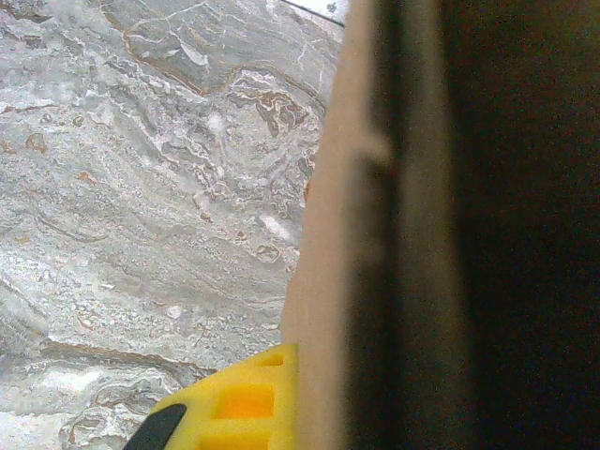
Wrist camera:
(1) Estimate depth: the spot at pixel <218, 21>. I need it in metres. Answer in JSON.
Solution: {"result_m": 0.363}
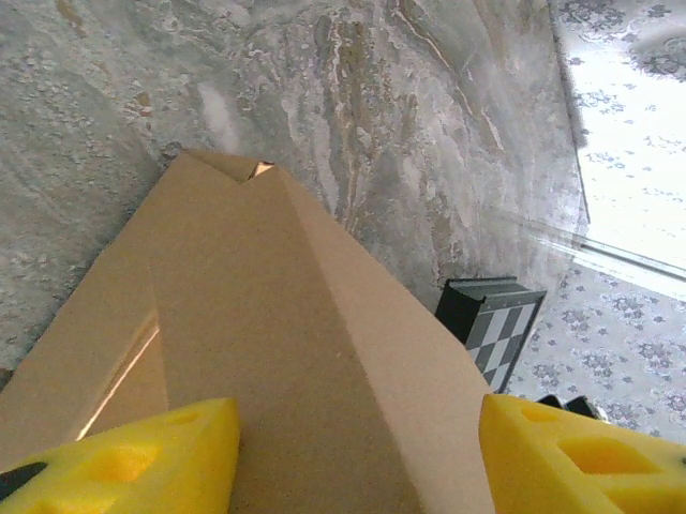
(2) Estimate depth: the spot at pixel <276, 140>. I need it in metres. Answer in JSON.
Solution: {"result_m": 0.214}
